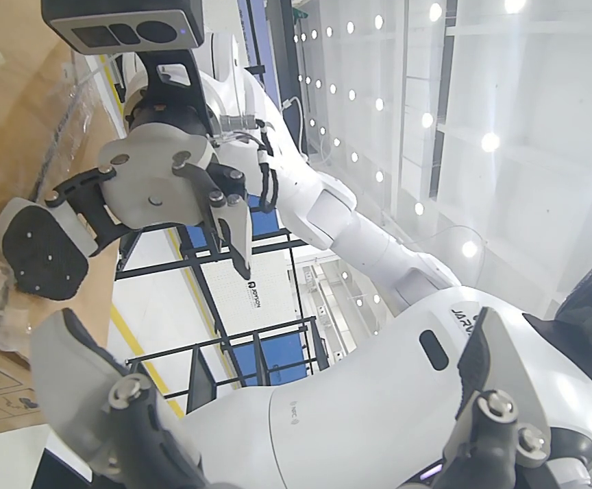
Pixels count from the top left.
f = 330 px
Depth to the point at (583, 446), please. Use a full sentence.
Relative to the camera, the point at (583, 446) sits at a depth of 0.32 metres.
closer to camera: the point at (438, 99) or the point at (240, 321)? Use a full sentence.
Out of the point at (438, 99) and the point at (240, 321), closest to the camera is the point at (240, 321).
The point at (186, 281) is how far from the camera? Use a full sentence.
Judging by eye, the point at (186, 281) is 3.32 metres from the camera.
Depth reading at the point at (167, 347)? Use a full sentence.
In camera coordinates, the point at (167, 347) has a depth of 2.42 metres.
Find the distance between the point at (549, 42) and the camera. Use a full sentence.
The point at (549, 42) has a depth from the camera of 3.32 metres.
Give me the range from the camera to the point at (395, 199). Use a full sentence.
The range from the camera to the point at (395, 199) is 5.84 metres.
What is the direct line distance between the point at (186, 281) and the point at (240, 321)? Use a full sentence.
The straight-line distance between the point at (186, 281) and the point at (240, 321) is 0.79 metres.
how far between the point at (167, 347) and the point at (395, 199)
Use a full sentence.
The vector from the point at (167, 347) to the point at (395, 199) has a length of 4.63 metres.
